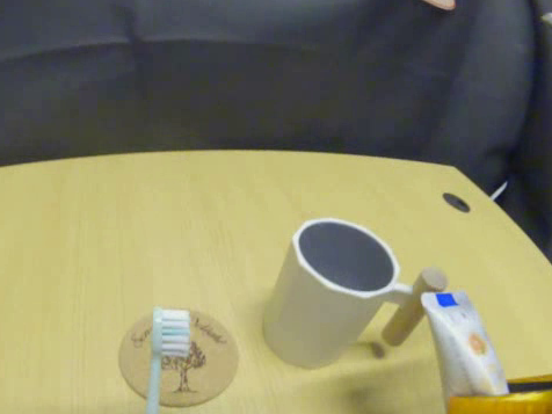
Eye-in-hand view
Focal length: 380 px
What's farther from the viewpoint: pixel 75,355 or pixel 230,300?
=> Out of pixel 75,355 and pixel 230,300, the one further from the camera is pixel 230,300.
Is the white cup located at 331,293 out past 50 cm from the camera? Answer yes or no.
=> No.
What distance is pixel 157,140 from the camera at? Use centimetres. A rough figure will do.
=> From where the picture was taken, pixel 157,140 is about 59 cm away.
